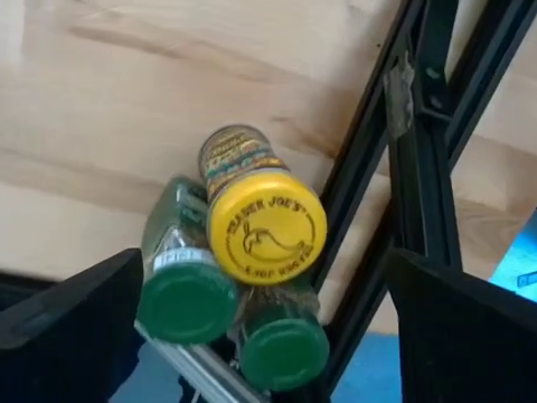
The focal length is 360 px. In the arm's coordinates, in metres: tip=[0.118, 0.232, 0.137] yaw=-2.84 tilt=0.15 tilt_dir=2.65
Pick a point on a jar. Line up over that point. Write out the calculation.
Jar: pixel (265, 214)
Going straight down, the gripper lands at: (253, 205)
Gap right in the picture ~ 0.004 m
Gap up in the picture ~ -0.004 m
Picture right, in the arm's axes = (cos(yaw), sin(yaw)) = (cos(-2.84), sin(-2.84)) = (-0.955, -0.297)
Picture up, in the arm's axes = (-sin(yaw), cos(yaw)) = (0.297, -0.955)
Move = gap right * picture right + gap up * picture up = 0.004 * (-0.955, -0.297) + (-0.004) * (0.297, -0.955) = (-0.005, 0.003) m
Goal = tip + move = (0.118, 0.232) + (-0.005, 0.003) = (0.113, 0.235) m
Length of the move = sqrt((-0.005)**2 + 0.003**2) = 0.006 m
Lined up already (within 0.02 m)? 0.006 < 0.02, so yes
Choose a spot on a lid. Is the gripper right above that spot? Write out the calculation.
Lid: pixel (190, 297)
Going straight down, the gripper lands at: (253, 205)
Gap right in the picture ~ -0.027 m
Gap up in the picture ~ -0.044 m
Picture right, in the arm's axes = (cos(yaw), sin(yaw)) = (cos(-2.84), sin(-2.84)) = (-0.955, -0.297)
Picture up, in the arm's axes = (-sin(yaw), cos(yaw)) = (0.297, -0.955)
Move = gap right * picture right + gap up * picture up = -0.027 * (-0.955, -0.297) + (-0.044) * (0.297, -0.955) = (0.013, 0.050) m
Goal = tip + move = (0.118, 0.232) + (0.013, 0.050) = (0.131, 0.282) m
Length of the move = sqrt(0.013**2 + 0.050**2) = 0.052 m
Lined up (within 0.02 m)? 0.052 >= 0.02, so no
